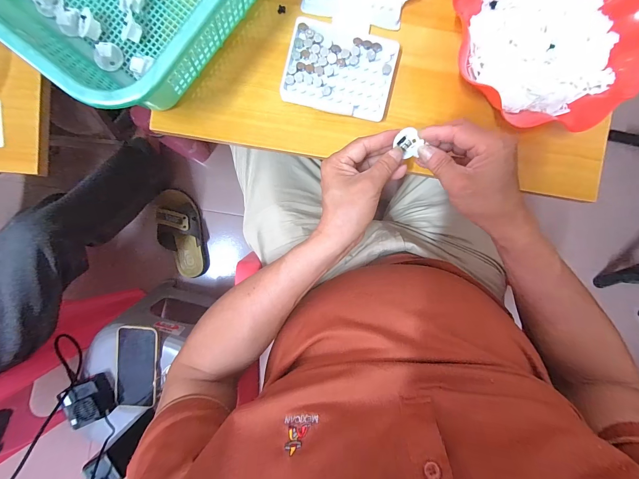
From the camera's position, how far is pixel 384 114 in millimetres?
364

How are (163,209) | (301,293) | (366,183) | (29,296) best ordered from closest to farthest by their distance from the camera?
(366,183), (301,293), (29,296), (163,209)

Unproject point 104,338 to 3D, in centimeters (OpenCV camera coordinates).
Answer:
(-43.1, 19.9, 56.7)

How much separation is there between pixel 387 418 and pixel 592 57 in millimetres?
465

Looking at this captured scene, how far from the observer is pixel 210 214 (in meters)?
0.90

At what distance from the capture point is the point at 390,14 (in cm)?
36.3

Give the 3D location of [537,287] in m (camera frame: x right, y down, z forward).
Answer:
(0.237, 0.052, 0.308)

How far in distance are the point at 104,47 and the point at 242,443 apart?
1.502ft

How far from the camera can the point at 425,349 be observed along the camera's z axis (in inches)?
10.46

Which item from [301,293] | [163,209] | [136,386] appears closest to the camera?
[301,293]

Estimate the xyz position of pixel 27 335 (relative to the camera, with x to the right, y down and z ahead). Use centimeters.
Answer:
(-51.9, 17.1, 50.3)

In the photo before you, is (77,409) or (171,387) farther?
(77,409)

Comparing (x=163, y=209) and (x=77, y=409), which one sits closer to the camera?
(x=77, y=409)

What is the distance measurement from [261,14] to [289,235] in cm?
29.2

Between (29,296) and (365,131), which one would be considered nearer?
(365,131)

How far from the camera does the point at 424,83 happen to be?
38.2 cm

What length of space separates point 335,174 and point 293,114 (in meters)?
0.13

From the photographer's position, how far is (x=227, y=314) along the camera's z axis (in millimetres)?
318

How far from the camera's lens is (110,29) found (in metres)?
0.35

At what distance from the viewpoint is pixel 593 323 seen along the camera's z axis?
0.29 meters

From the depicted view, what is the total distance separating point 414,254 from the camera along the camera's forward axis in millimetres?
401

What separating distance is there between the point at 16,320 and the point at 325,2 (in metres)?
0.69

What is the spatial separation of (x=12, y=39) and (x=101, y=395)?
58.6cm
